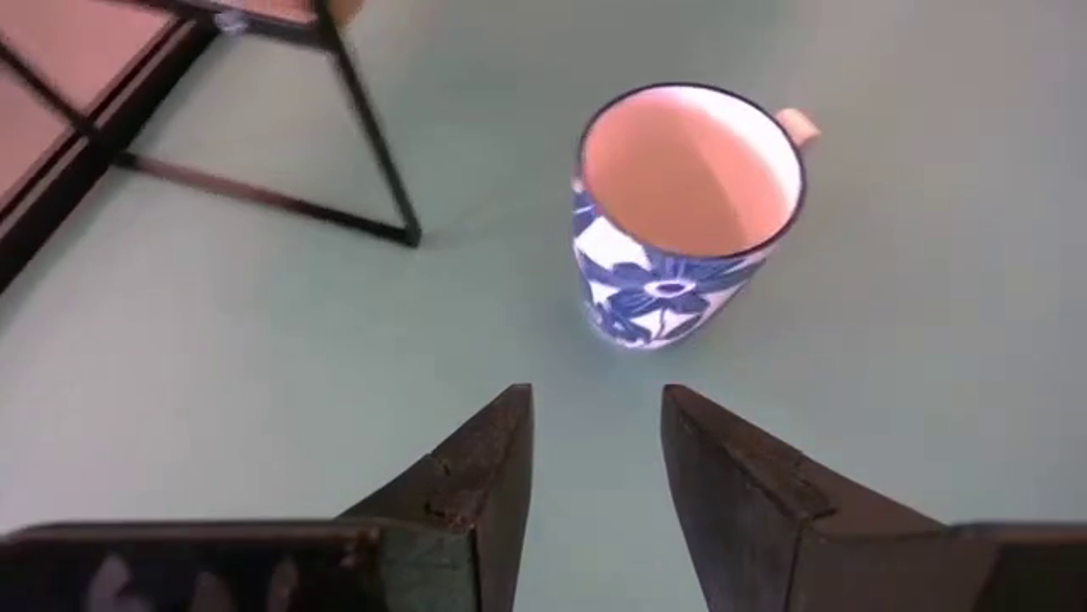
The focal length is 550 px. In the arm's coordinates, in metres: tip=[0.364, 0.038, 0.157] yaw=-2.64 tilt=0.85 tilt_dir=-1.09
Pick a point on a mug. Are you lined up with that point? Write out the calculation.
Mug: at (681, 215)
Spot straight below the gripper: (567, 521)
Gap right in the image ≈ 0.049 m
Gap up in the image ≈ 0.111 m
Image right, in the arm's axes = (cos(yaw), sin(yaw)) = (cos(-2.64), sin(-2.64)) = (-0.877, -0.481)
Image up, in the arm's axes = (-sin(yaw), cos(yaw)) = (0.481, -0.877)
Move = gap right · image right + gap up · image up = 0.049 · (-0.877, -0.481) + 0.111 · (0.481, -0.877) = (0.010, -0.121) m
New position = tip + move = (0.364, 0.038) + (0.010, -0.121) = (0.374, -0.083) m
Distance to move = √(0.010² + (-0.121)²) = 0.121 m
Lined up (within 0.02 m)? 0.121 ≥ 0.02, so no
